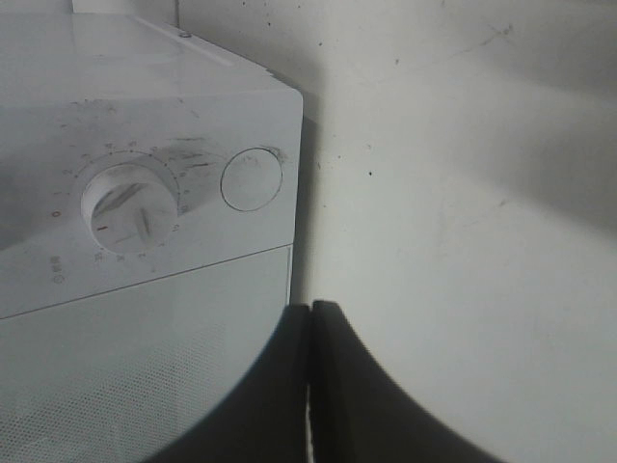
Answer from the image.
> Who is nearer to the camera, pixel (386, 430) or the round button at pixel (252, 179)?
Pixel (386, 430) is the nearer one.
> what is distance of pixel (158, 362) to the camera
Answer in metres.
About 0.27 metres from the camera.
> Please compare pixel (199, 40) and pixel (86, 239) and say which is nearer to the camera.
Pixel (86, 239) is the nearer one.
